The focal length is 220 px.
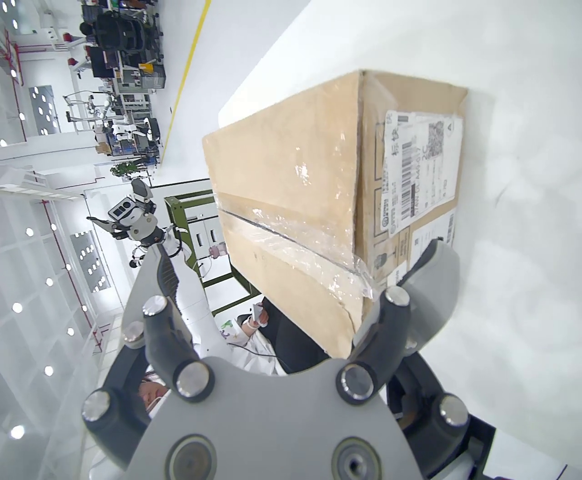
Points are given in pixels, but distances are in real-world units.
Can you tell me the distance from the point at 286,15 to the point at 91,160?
6001 millimetres

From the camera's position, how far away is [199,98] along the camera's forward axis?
257.7cm

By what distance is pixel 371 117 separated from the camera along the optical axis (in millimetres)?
123

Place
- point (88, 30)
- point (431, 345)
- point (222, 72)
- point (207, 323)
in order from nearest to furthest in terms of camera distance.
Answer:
point (431, 345) < point (207, 323) < point (222, 72) < point (88, 30)

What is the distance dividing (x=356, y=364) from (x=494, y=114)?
24.3 centimetres

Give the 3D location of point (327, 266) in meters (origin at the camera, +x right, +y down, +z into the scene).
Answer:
(0.036, 0.030, 0.181)

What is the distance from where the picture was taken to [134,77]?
11.295ft

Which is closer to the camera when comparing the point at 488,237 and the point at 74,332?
the point at 488,237

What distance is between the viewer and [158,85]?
3.630 meters

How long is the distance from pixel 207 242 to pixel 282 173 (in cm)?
191.1

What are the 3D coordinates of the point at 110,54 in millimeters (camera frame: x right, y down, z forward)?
(-2625, -2668, 3026)

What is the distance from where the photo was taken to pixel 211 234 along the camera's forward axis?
1970 mm

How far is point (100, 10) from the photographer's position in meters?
2.607

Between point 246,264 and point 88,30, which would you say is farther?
point 88,30

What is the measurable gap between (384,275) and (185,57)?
3.534 meters

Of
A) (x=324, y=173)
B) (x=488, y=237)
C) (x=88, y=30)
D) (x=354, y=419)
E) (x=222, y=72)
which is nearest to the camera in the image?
(x=354, y=419)

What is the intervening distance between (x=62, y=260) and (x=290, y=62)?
7991 millimetres

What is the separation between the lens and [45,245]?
531.0cm

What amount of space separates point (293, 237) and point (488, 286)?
21.8cm

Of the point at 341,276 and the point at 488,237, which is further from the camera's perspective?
the point at 488,237

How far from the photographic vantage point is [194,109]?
2798 millimetres

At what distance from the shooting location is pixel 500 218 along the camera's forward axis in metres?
0.193

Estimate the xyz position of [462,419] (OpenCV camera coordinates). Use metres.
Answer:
(0.050, 0.052, 0.053)
